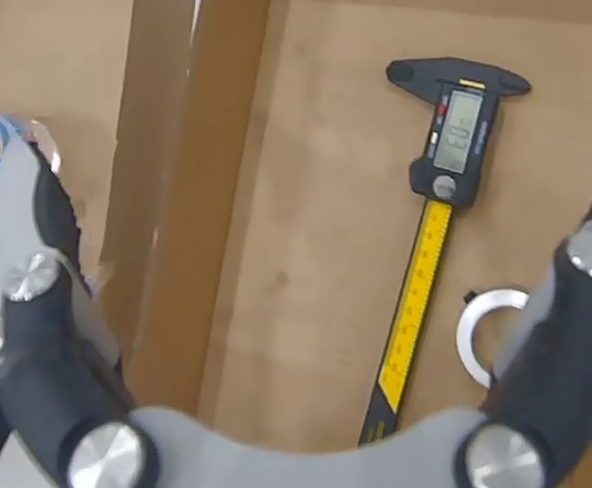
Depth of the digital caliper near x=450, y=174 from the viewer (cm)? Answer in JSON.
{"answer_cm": 25.6}

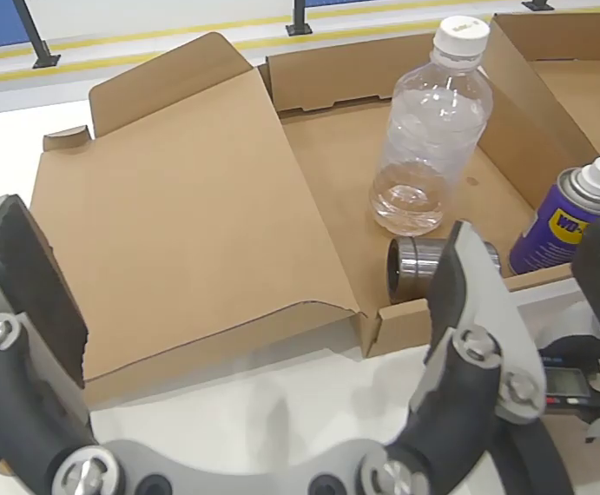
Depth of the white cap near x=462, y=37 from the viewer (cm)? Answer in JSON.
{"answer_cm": 24.9}

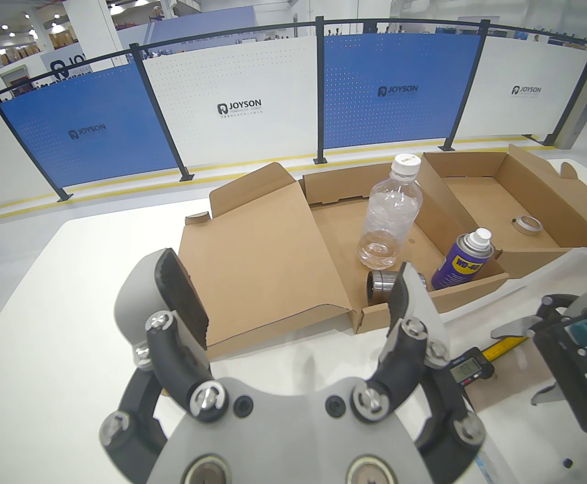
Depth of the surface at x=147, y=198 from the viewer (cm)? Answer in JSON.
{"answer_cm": 210.4}

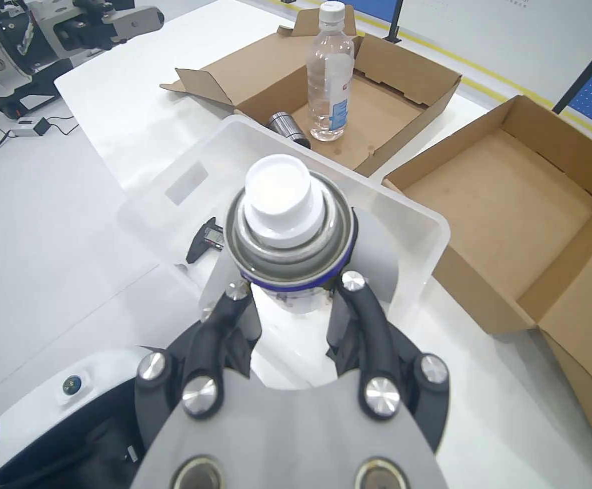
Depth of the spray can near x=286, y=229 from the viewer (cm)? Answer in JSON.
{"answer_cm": 6.8}

